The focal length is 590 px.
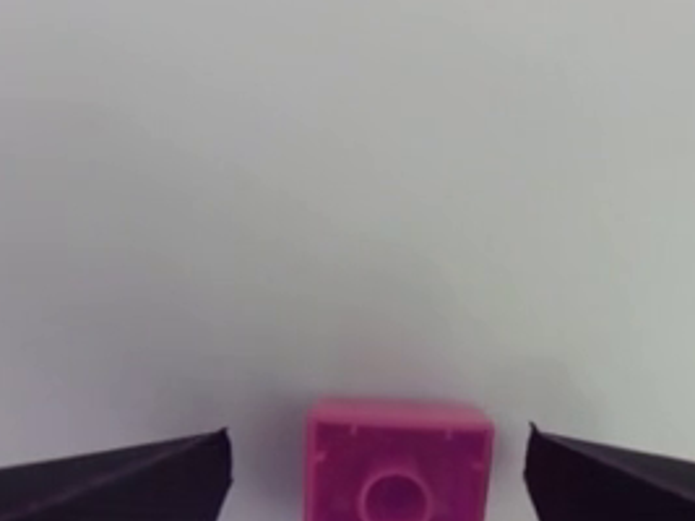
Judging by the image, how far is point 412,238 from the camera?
12.1 centimetres

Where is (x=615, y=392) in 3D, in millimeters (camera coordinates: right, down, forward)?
(58, 28, 115)

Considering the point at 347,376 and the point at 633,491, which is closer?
the point at 633,491

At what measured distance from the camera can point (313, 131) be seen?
12.4cm

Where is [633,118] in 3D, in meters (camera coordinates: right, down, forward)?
(0.064, -0.033, 0.119)

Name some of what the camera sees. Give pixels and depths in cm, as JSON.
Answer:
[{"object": "brick", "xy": [396, 496], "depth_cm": 9.7}]

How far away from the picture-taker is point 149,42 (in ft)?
0.42

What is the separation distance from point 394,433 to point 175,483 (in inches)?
1.48

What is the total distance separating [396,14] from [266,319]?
7.3 centimetres

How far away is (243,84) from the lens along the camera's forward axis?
0.412 feet

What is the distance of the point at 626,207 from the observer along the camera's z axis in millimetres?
118

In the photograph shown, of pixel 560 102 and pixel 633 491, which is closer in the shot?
pixel 633 491

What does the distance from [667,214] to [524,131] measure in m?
0.04

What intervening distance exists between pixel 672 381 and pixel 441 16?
97 mm

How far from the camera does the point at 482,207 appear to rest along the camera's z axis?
12.0 cm

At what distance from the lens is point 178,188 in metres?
0.12

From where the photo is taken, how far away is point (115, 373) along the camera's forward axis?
0.12m
